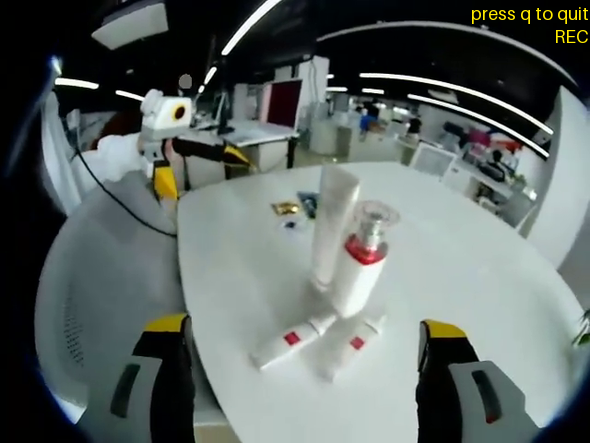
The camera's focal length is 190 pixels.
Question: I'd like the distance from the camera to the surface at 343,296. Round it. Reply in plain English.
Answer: It's about 22 cm away.

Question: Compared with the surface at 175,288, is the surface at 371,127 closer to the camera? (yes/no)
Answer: No.

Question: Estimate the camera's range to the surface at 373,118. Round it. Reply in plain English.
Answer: It's roughly 262 cm from the lens.

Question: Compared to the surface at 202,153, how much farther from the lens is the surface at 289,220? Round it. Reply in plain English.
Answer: The gap is 18 cm.

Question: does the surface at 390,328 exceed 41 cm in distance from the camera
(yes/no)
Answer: No.

